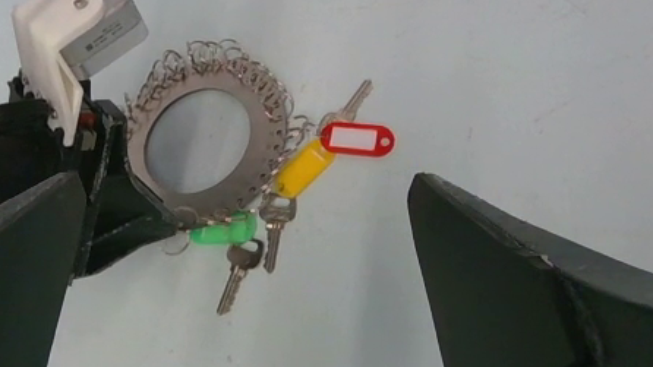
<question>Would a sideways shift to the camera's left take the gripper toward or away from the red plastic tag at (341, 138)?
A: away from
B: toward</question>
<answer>A</answer>
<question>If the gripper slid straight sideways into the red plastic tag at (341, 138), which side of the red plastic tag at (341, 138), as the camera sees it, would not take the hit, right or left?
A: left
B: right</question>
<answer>B</answer>
